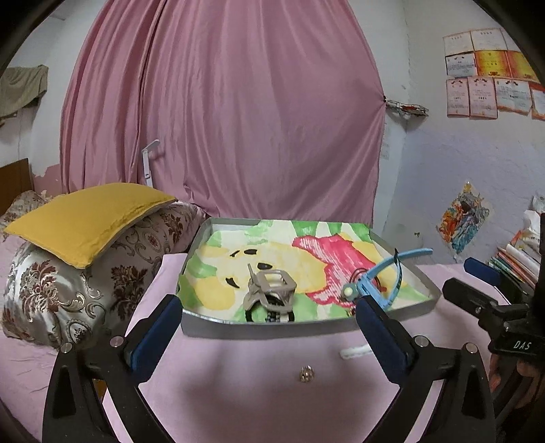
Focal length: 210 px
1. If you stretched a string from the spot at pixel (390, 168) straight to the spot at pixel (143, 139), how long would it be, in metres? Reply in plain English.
Straight-line distance, the spot at pixel (390, 168) to the spot at pixel (143, 139): 1.717 metres.
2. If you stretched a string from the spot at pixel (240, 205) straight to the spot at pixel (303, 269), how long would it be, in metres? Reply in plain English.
Straight-line distance, the spot at pixel (240, 205) to the spot at pixel (303, 269): 1.071 metres.
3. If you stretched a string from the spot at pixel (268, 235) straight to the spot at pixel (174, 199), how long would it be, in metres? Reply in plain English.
Straight-line distance, the spot at pixel (268, 235) to the spot at pixel (174, 199): 0.611 metres.
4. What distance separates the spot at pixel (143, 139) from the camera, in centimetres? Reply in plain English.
Seen from the camera, the spot at pixel (143, 139) lies at a depth of 106.1 centimetres.
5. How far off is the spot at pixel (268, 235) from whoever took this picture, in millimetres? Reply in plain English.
The distance from the camera to the spot at pixel (268, 235) is 391 millimetres.
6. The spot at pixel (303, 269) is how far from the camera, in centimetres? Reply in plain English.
The range from the camera to the spot at pixel (303, 269) is 31.3 centimetres.
